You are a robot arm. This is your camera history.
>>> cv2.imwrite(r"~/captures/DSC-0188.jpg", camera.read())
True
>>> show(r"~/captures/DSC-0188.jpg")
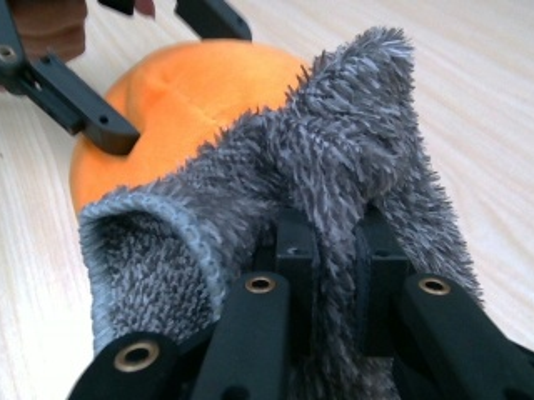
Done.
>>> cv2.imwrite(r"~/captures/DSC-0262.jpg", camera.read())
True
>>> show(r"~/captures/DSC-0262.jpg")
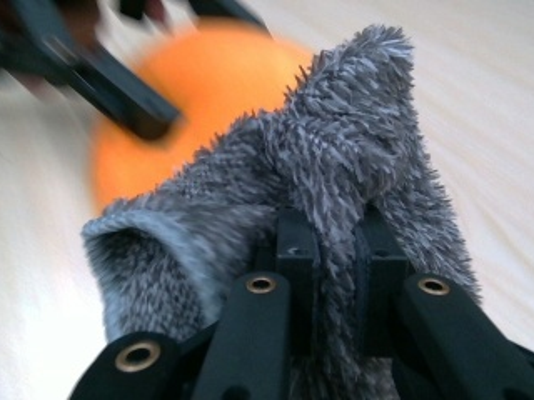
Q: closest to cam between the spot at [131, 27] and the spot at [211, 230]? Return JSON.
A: {"answer": "spot at [211, 230]"}
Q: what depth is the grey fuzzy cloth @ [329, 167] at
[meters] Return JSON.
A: {"answer_m": 0.085}
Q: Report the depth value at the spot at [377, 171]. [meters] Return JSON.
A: {"answer_m": 0.087}
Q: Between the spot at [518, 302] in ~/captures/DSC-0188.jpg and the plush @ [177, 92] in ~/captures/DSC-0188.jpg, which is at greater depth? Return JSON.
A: {"answer": "spot at [518, 302] in ~/captures/DSC-0188.jpg"}
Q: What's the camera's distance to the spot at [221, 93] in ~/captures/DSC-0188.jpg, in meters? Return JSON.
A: {"answer_m": 0.133}
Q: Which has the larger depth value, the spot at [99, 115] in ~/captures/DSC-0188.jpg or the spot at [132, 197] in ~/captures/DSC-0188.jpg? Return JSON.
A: {"answer": "spot at [99, 115] in ~/captures/DSC-0188.jpg"}
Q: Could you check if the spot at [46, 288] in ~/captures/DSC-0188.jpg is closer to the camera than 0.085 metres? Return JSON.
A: {"answer": false}
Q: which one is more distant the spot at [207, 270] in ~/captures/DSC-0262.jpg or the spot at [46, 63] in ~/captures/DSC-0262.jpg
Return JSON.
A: {"answer": "spot at [46, 63] in ~/captures/DSC-0262.jpg"}
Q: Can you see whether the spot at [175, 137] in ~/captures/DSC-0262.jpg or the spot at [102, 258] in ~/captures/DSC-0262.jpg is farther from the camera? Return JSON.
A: {"answer": "spot at [175, 137] in ~/captures/DSC-0262.jpg"}
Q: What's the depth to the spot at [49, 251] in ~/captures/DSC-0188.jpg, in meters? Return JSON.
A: {"answer_m": 0.198}
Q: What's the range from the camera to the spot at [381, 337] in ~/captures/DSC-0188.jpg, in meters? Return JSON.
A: {"answer_m": 0.074}
